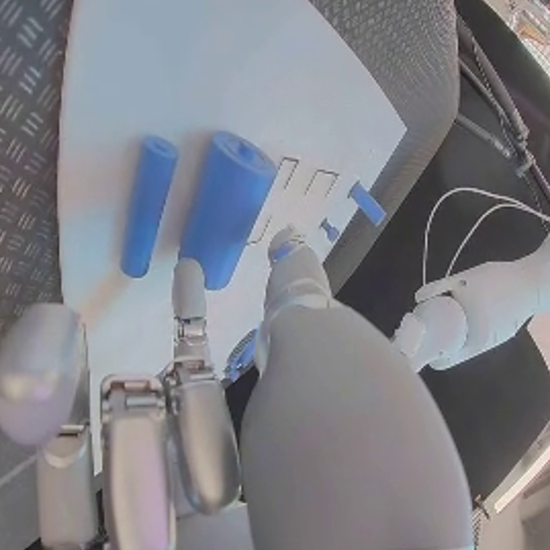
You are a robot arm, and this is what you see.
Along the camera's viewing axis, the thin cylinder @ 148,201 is 11.1 centimetres out.
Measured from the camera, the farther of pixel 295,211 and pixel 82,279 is pixel 295,211.
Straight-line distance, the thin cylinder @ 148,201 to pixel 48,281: 6.5 centimetres.
